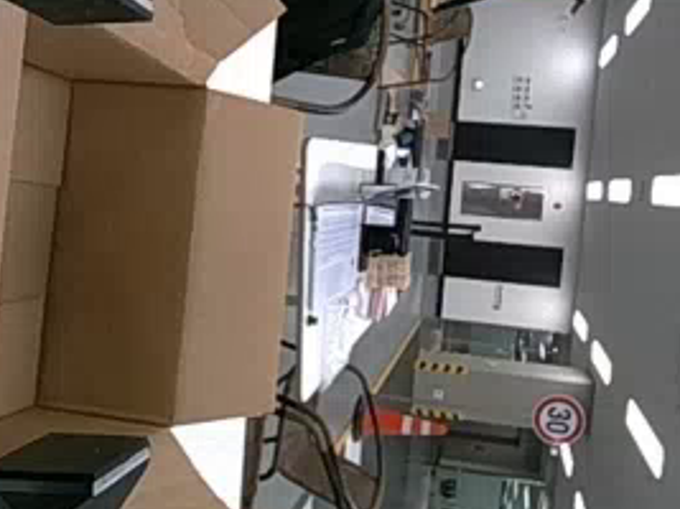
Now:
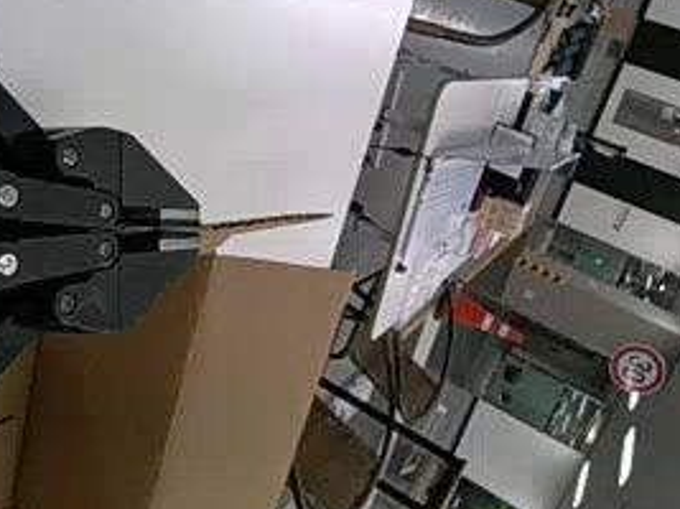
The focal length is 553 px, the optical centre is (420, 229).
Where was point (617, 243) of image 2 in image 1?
[502, 321]
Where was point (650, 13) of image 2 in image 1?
[462, 116]
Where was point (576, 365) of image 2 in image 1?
[506, 456]
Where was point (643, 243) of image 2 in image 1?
[524, 313]
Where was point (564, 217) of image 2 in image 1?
[447, 312]
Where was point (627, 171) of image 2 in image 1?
[488, 253]
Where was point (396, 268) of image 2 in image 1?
[307, 321]
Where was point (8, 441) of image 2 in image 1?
[38, 314]
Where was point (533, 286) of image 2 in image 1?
[439, 384]
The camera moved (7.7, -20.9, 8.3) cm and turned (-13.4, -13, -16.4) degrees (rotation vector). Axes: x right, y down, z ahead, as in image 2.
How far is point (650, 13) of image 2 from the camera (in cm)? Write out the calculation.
Match in image 1: (462, 116)
Lens distortion: small
Corrected for the turn = (462, 116) rotated by (13.4, 13, 16.4) degrees = (656, 2)
Parallax in y = 2 - 13 = -11 px
Pixels from centre = 2 - 229 = -227 px
Depth = (focal length * move down - pixels from centre * move ahead) / parallax = (553 * (-20.9) - (-227) * 8.3) / (-11) = (-11557.7 - (-1884.1)) / (-11) = -9673.6 / (-11) = 879.4 cm
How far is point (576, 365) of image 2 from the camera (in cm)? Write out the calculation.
Match in image 1: (506, 456)
Lens distortion: small
Corrected for the turn = (506, 456) rotated by (13.4, 13, 16.4) degrees = (579, 356)
Parallax in y = 356 - 365 = -9 px, too small to triangulate
Depth ≈ 1062.7 cm
